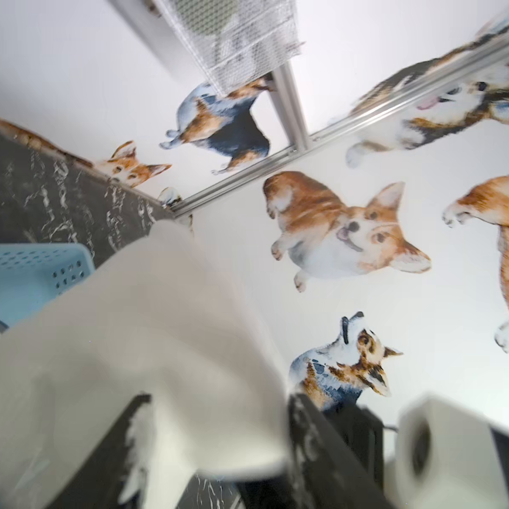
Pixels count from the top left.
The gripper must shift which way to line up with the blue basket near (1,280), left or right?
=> left
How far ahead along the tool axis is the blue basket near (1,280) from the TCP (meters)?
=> 0.242 m
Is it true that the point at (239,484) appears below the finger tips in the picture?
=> yes
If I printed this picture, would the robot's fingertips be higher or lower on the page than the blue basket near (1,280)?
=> lower
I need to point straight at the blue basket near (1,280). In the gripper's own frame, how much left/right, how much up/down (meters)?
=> left by 0.280 m, down by 0.108 m
